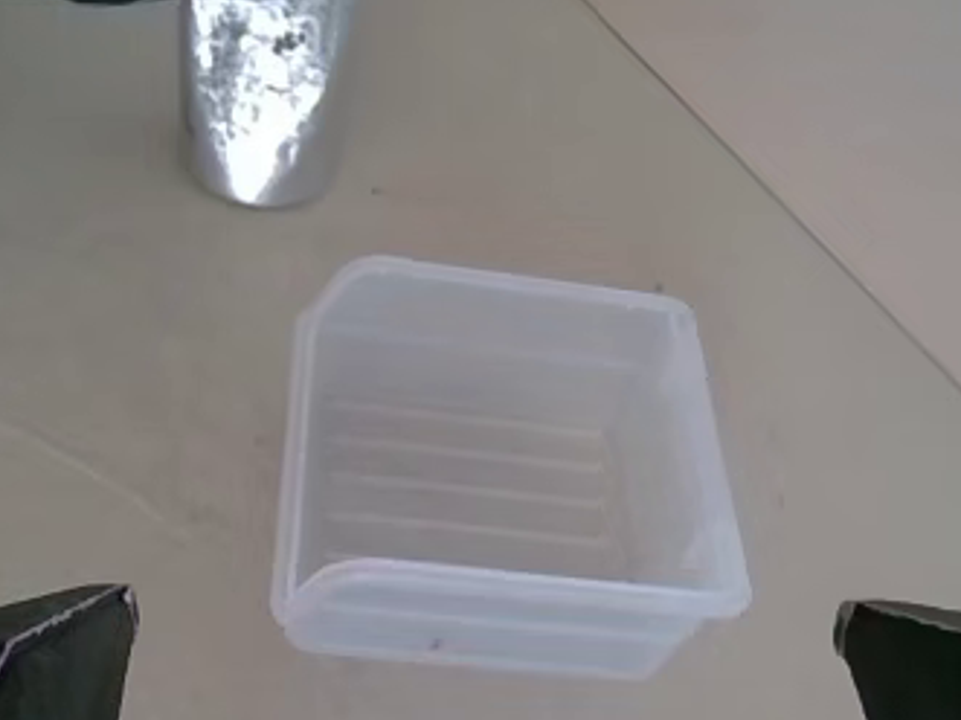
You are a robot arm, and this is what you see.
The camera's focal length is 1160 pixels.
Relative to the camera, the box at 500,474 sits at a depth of 31.9cm.
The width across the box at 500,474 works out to 11.6cm.
